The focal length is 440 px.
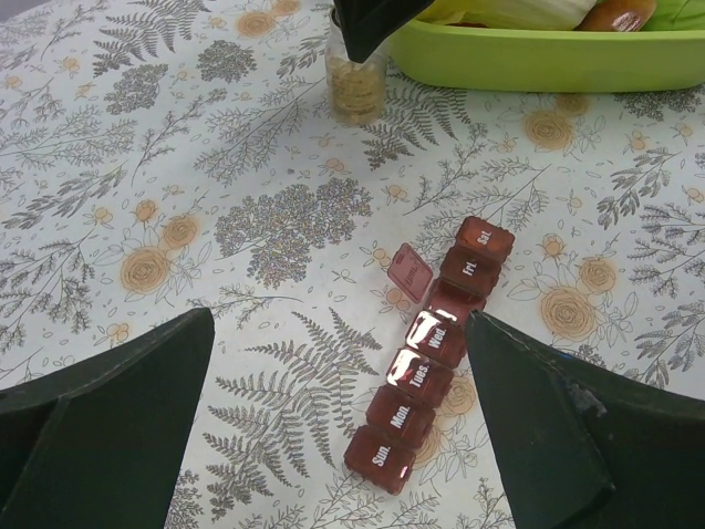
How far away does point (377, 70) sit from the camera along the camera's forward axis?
35.5cm

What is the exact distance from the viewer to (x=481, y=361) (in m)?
0.13

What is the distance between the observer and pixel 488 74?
0.38 metres

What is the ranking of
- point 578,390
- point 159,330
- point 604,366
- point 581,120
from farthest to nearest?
point 581,120, point 604,366, point 159,330, point 578,390

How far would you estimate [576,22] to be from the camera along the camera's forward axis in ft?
1.18

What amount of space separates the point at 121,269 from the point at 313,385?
0.595ft

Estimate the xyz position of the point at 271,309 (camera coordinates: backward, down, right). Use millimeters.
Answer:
(-326, 34, -61)

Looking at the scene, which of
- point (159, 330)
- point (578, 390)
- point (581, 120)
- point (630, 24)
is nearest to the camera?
point (578, 390)

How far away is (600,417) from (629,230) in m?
0.34

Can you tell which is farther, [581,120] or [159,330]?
[581,120]

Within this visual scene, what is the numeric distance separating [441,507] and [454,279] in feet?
0.49

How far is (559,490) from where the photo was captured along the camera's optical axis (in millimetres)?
86

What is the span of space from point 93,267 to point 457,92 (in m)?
0.35

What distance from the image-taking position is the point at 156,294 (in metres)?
0.33

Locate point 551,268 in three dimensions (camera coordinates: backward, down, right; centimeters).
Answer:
(-33.7, 0.3, 15.4)

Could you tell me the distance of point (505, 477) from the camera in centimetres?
11.4

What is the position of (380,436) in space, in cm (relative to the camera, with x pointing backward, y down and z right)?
(-26.8, 10.7, 1.7)

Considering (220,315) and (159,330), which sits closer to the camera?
(159,330)

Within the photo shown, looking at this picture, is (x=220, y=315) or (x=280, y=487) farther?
(x=220, y=315)

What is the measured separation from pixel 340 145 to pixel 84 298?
0.803 ft

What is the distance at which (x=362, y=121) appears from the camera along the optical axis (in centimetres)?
39.4

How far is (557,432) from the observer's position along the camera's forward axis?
0.285 ft

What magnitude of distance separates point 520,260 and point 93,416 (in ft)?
1.04
